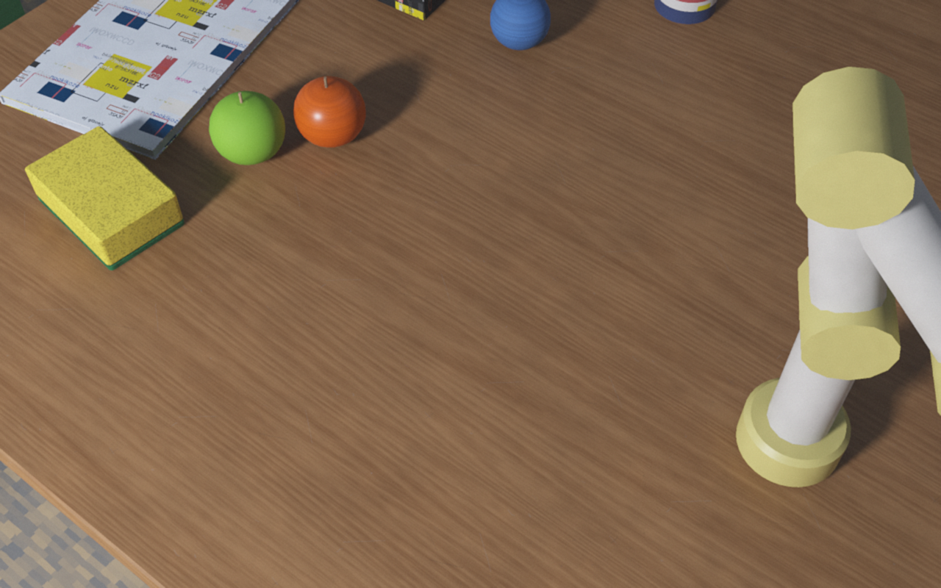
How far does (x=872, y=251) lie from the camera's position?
57.0 centimetres

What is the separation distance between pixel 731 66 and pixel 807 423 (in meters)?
0.429

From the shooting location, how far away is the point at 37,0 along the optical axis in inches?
95.75

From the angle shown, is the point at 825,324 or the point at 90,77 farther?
the point at 90,77

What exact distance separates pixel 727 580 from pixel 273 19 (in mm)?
669

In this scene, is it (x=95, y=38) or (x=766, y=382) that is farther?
(x=95, y=38)

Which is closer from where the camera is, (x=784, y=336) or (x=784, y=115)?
(x=784, y=336)

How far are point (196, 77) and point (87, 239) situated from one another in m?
0.209

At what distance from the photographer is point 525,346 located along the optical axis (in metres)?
0.830

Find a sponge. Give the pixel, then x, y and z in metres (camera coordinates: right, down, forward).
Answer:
(106, 197), at (-0.290, -0.077, 0.871)

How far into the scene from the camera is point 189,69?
1.004 meters

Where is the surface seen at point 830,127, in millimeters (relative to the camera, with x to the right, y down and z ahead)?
(174, -81, 530)

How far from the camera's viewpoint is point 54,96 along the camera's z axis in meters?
0.982

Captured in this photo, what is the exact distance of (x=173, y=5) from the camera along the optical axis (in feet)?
3.480

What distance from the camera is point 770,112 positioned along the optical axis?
0.986 metres

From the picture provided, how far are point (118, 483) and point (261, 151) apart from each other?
0.304 metres

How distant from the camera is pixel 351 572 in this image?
0.720m

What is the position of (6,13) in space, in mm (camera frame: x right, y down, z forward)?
(-942, -570, 2222)
